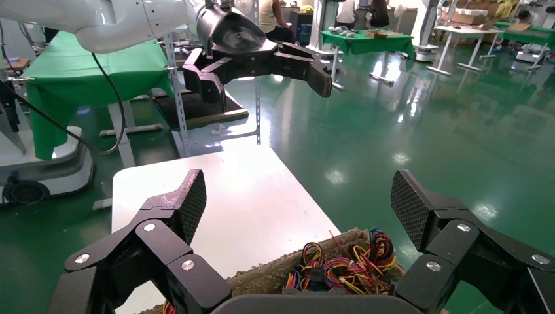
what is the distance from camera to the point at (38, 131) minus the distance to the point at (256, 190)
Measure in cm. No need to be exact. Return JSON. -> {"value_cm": 43}
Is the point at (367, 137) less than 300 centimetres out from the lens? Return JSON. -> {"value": true}
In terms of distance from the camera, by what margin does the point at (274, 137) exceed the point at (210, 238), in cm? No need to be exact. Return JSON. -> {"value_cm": 146}
